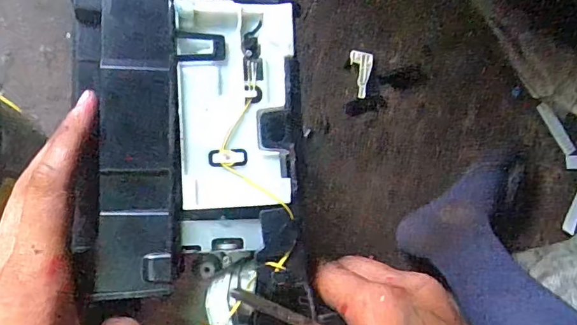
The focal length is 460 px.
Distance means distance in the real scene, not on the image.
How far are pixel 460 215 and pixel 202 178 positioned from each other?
0.516 m

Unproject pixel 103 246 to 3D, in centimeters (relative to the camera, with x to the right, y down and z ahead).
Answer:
(-8.6, 3.9, 21.6)

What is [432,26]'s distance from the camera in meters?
0.746

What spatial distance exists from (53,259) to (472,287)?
48.7 centimetres

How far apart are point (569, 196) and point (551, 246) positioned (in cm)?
11.3

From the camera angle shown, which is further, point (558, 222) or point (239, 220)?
point (558, 222)

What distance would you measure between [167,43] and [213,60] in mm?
23

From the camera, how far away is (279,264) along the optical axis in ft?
0.744

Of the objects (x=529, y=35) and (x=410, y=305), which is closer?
(x=410, y=305)

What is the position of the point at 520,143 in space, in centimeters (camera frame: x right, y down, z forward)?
(39.2, -3.3, 78.3)

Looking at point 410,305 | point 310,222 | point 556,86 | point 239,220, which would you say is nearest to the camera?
point 410,305

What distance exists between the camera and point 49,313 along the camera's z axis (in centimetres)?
18.8

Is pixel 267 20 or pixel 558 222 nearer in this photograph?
pixel 267 20

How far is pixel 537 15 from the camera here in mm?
726

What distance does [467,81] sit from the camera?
0.762 meters

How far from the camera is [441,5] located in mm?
742

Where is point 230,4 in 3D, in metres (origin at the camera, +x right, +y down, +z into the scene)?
(-0.029, -0.078, 0.229)

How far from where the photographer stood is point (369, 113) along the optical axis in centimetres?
71.8

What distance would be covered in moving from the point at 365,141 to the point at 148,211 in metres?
0.537

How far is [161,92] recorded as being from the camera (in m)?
0.222

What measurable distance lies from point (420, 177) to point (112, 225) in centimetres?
58.6

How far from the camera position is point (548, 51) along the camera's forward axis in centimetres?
74.7

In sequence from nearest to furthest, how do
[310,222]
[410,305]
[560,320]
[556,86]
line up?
[410,305] < [560,320] < [310,222] < [556,86]
